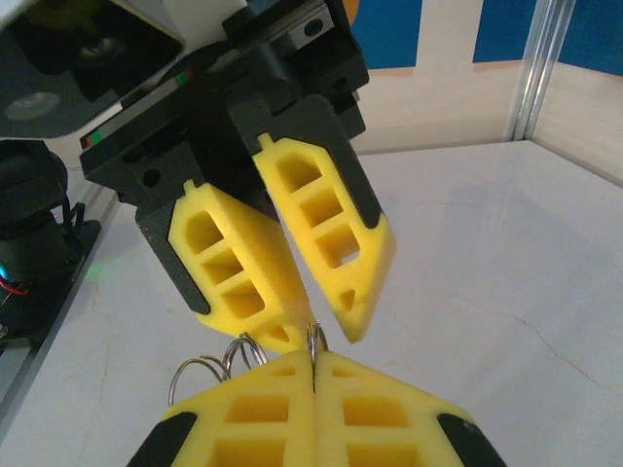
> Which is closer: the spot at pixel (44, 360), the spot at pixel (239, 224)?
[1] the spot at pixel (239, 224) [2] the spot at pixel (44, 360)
[1] the spot at pixel (239, 224)
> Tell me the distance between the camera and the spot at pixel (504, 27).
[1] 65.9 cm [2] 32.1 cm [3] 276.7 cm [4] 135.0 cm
[1] 65.9 cm
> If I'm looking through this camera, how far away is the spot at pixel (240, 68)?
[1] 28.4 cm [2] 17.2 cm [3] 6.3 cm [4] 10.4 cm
[4] 10.4 cm
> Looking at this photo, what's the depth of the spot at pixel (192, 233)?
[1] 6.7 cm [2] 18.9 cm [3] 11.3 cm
[3] 11.3 cm
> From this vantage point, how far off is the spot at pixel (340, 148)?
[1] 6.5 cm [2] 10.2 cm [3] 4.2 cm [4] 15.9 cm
[2] 10.2 cm
